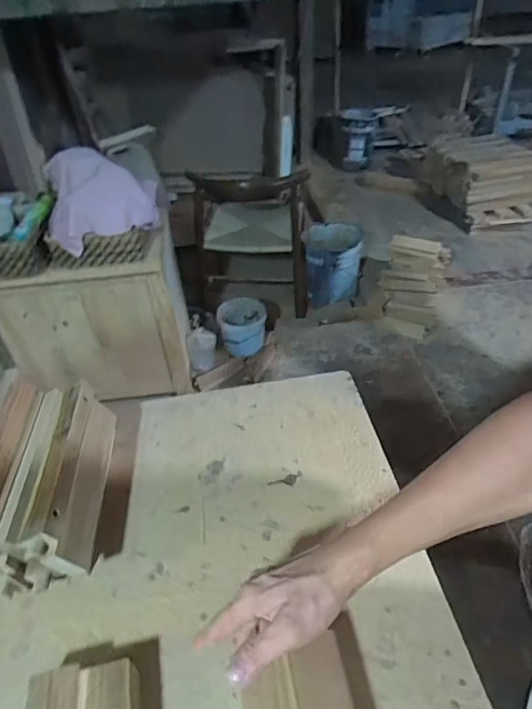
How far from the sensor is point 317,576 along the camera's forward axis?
0.387 m

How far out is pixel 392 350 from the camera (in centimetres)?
205.3

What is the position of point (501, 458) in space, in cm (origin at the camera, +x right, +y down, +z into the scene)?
(19.3, 8.5, 39.2)

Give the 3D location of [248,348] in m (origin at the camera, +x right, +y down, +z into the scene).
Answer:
(-0.074, -0.024, 2.065)

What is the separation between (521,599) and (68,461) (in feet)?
4.083

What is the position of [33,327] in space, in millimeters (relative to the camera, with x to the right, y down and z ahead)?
(-809, -94, 1666)

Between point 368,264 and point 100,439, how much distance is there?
2206 millimetres

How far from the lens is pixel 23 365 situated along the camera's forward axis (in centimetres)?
172.3

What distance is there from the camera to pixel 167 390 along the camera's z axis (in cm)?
184.6

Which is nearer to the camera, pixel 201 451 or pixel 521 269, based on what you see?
pixel 201 451

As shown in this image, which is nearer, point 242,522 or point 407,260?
point 242,522

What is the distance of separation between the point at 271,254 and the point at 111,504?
1.792m

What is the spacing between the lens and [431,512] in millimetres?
396

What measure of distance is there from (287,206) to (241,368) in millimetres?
863

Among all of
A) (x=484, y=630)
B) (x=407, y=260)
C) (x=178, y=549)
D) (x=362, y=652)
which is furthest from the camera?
(x=407, y=260)

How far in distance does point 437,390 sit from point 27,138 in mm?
1995

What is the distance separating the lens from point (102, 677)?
433 millimetres

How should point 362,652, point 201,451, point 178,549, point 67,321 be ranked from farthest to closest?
point 67,321 → point 201,451 → point 178,549 → point 362,652

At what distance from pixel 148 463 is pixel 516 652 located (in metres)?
1.116

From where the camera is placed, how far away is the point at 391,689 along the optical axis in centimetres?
45.0

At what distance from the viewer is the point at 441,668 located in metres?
0.461

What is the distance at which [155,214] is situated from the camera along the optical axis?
1518mm

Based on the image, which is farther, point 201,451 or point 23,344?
point 23,344
